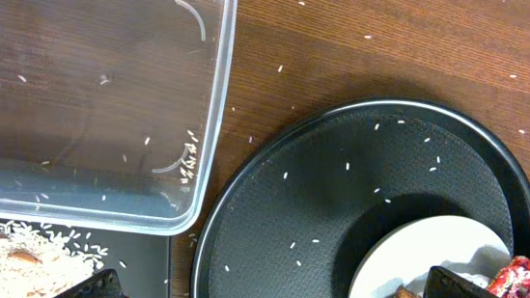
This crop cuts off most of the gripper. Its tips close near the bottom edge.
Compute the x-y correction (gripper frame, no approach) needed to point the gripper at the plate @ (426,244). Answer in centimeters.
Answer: Right: 15.6 cm, down: 13.5 cm
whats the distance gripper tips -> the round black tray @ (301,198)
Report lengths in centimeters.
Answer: 20.4 cm
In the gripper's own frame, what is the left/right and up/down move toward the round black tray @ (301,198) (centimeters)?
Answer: Right: 2.5 cm, down: 7.9 cm
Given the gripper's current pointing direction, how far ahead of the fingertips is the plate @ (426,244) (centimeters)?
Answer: 18.8 cm
